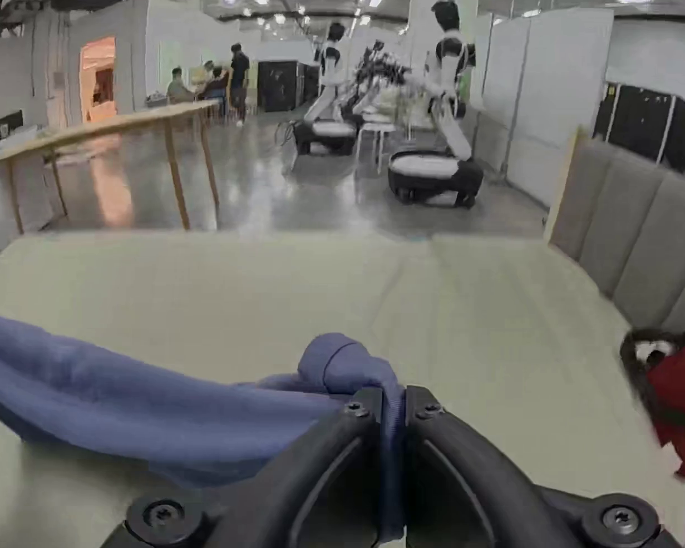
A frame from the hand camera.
Along the viewing direction, how far away is the spot at pixel <522, 231> in meters? Answer in JSON.

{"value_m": 1.91}

Let me know the depth of the spot at pixel <235, 285>. [meters] Answer in JSON.

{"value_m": 0.65}

As seen in the photo, which lies farther from the camera: the spot at pixel <601, 395> or the spot at pixel <191, 70>? Answer in JSON.

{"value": "spot at pixel <191, 70>"}

Let me know the depth of the spot at pixel <498, 157>. [meters] Answer in JSON.

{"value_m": 2.83}

Is it the spot at pixel <223, 347> or the spot at pixel <505, 123> that's farther from the camera? Answer in JSON.

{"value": "spot at pixel <505, 123>"}

